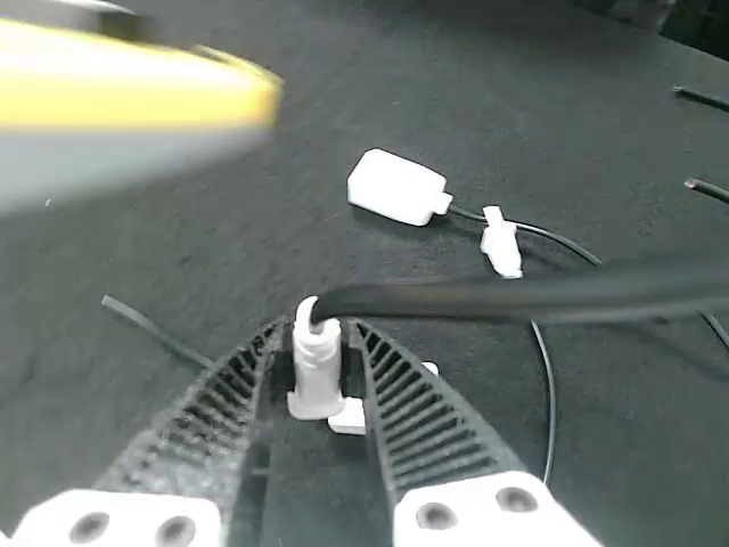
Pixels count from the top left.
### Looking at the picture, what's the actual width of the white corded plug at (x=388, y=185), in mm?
roughly 36 millimeters

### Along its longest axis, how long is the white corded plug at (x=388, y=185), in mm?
roughly 59 millimeters

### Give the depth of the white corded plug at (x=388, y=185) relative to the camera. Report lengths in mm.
roughly 294 millimeters

